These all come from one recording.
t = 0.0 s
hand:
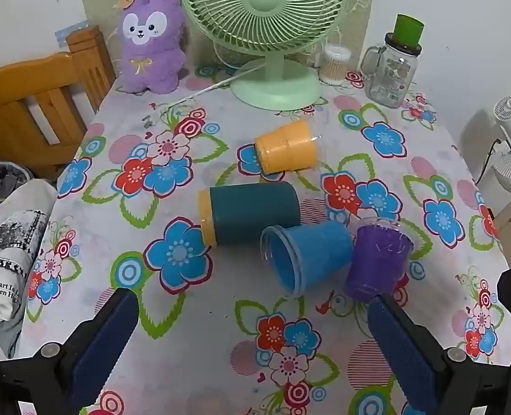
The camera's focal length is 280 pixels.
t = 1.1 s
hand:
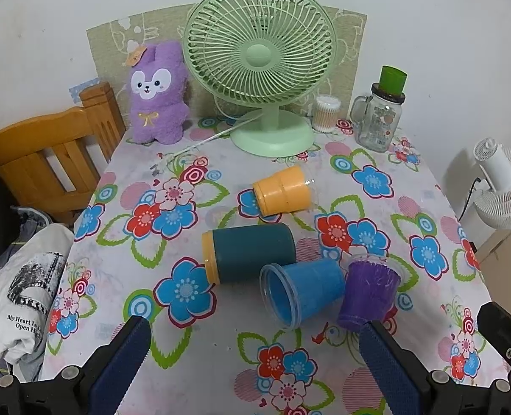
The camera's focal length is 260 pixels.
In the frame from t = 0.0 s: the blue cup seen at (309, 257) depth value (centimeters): 26
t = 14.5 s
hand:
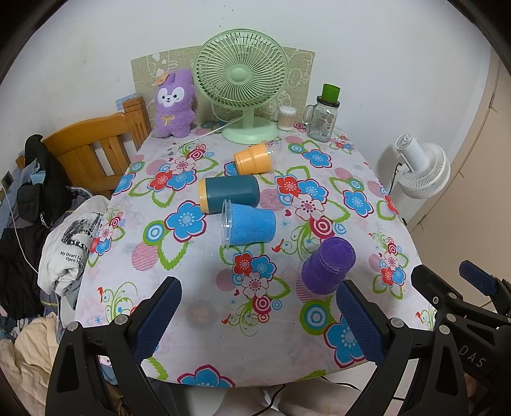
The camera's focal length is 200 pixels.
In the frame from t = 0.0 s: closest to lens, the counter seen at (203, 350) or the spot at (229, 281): counter seen at (203, 350)
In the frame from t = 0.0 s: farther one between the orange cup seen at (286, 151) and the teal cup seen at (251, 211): orange cup
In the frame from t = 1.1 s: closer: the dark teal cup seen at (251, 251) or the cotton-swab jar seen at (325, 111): dark teal cup
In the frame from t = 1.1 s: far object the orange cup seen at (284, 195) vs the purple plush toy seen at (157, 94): purple plush toy
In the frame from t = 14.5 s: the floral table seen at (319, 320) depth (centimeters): 26
